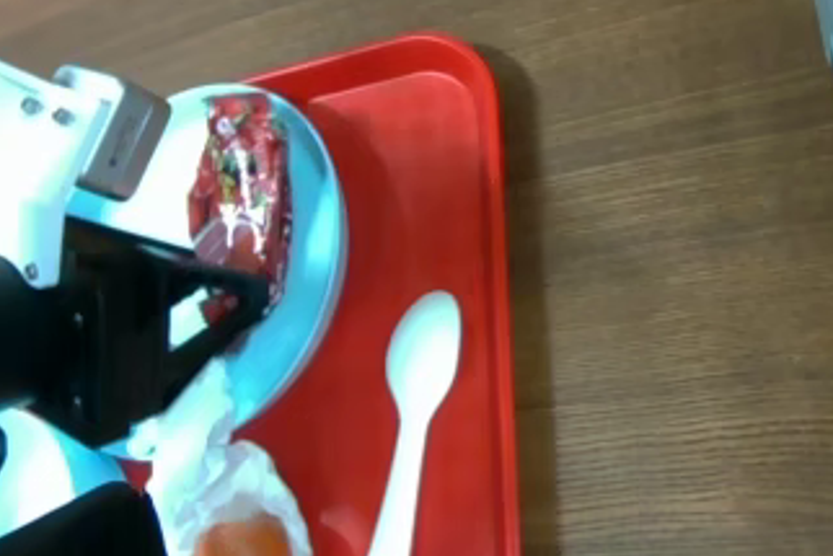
The separation between the fingertips and the red wrapper at (241, 184) measures 32 centimetres.
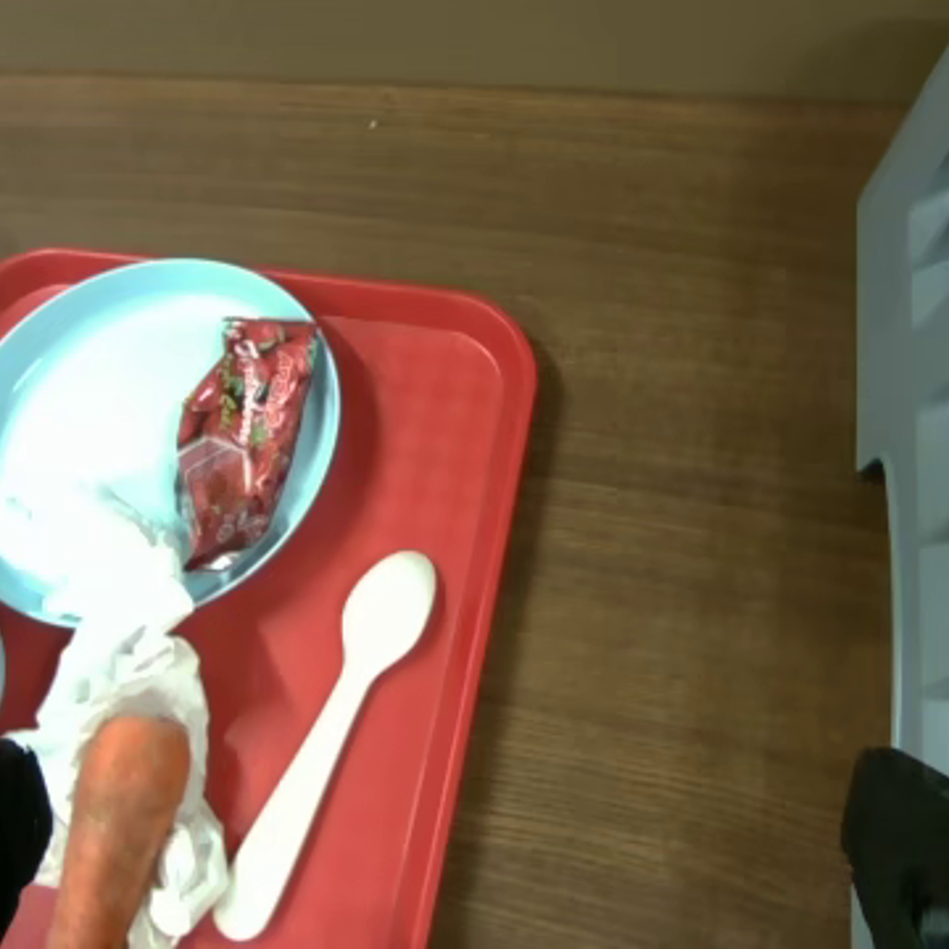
The separation between the fingertips and the red wrapper at (241, 425) measures 30 centimetres.
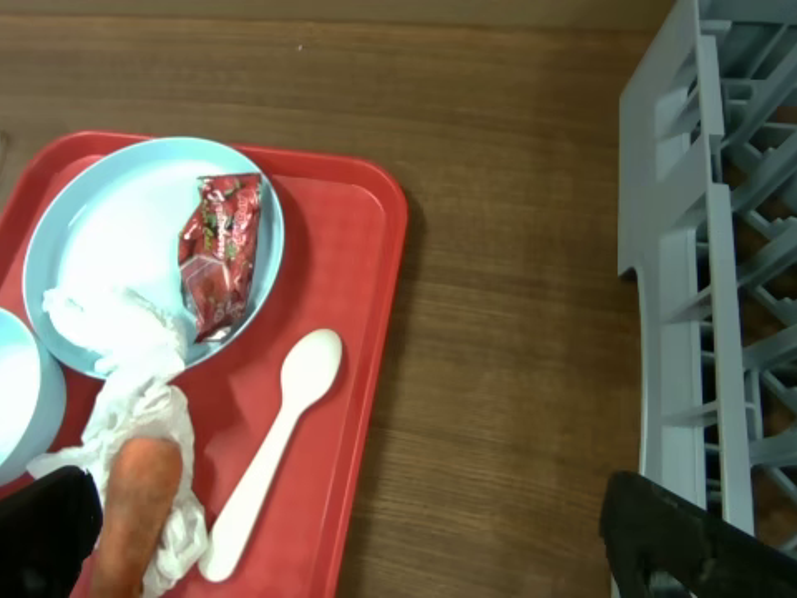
The separation between the fingertips and the light blue plate at (117, 215) measures 36 centimetres.
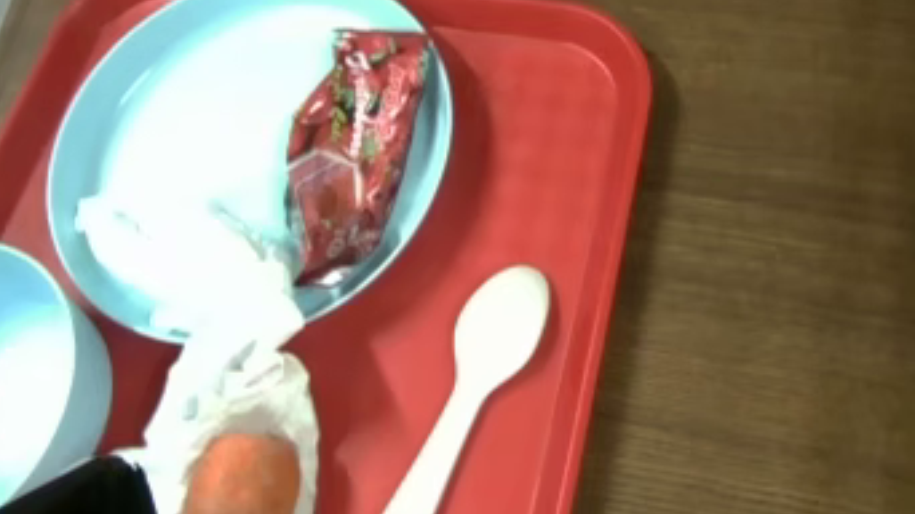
The separation between the fingertips and the light blue plate at (172, 137) measures 36 centimetres.
